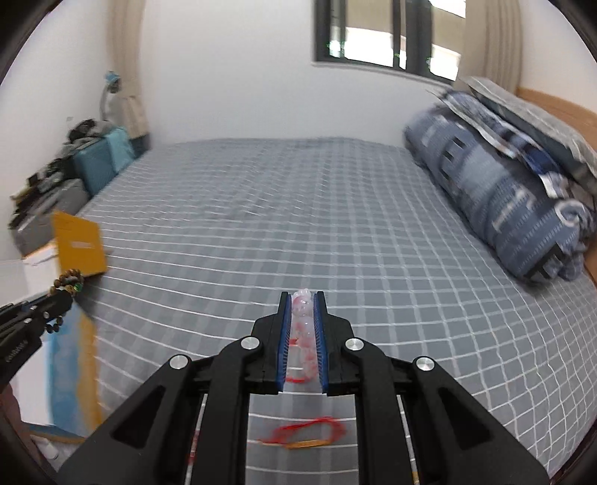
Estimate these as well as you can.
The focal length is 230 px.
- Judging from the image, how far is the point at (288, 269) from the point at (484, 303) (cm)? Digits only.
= 40.4
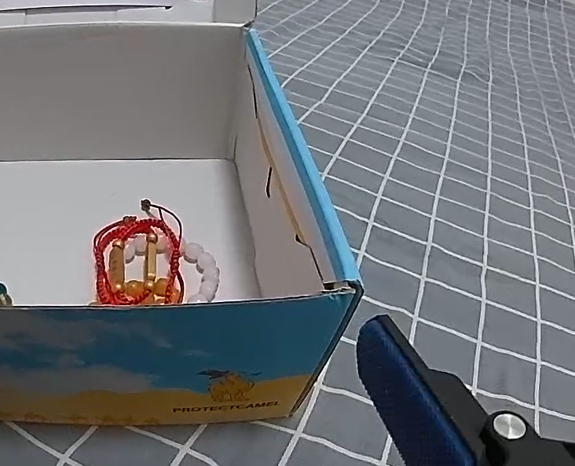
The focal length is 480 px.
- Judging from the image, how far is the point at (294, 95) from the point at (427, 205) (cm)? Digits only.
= 20.7
